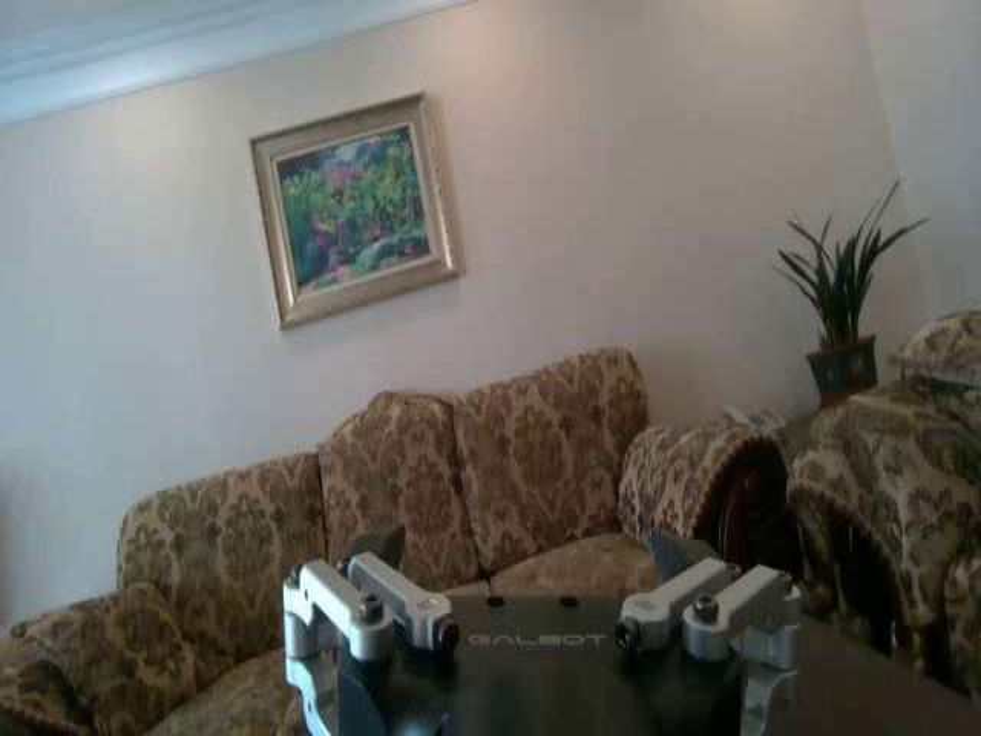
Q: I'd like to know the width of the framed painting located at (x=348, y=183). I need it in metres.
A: 0.779 metres
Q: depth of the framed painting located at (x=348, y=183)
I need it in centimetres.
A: 220.9 centimetres
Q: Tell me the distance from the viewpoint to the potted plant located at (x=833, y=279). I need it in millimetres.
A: 2230 millimetres
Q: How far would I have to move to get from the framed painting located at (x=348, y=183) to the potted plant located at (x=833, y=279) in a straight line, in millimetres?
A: 2199 millimetres
